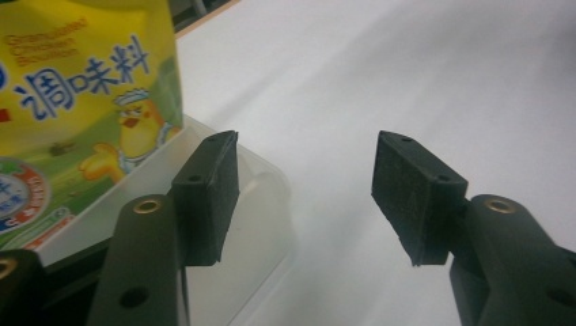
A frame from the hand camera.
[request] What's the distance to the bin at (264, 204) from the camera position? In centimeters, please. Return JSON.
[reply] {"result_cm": 21.3}
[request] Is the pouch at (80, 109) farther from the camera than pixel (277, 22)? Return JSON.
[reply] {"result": false}
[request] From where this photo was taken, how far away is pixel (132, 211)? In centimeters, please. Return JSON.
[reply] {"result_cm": 7.2}
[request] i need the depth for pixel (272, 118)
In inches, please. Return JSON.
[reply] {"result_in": 10.8}
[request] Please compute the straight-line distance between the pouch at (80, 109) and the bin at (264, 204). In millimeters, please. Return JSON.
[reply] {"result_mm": 123}
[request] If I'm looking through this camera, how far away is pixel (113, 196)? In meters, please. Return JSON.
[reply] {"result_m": 0.171}
